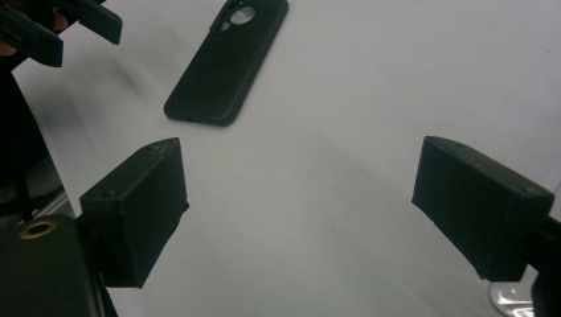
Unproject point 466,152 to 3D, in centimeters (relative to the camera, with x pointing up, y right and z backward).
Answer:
(0.2, 5.6, -8.6)

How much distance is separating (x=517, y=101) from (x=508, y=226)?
0.165m

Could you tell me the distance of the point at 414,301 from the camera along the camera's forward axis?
0.150 m

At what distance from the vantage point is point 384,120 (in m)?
0.208

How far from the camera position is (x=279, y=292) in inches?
6.74

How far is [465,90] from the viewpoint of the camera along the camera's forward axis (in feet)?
0.662

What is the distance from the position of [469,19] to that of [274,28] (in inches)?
6.63

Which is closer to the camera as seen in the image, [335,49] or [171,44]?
[335,49]

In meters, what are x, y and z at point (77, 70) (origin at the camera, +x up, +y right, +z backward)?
(0.113, -0.260, -0.367)

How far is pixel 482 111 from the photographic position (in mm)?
191

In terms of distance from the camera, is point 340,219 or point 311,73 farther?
point 311,73

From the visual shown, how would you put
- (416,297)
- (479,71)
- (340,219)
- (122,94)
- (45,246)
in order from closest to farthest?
(45,246) < (416,297) < (340,219) < (479,71) < (122,94)

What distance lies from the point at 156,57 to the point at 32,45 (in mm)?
142

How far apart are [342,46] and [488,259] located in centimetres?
22.3

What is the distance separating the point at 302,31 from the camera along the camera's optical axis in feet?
0.925

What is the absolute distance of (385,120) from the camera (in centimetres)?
20.8

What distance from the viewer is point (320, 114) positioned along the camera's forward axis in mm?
227

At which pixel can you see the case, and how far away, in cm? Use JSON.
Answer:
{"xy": [226, 62], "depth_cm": 27.4}
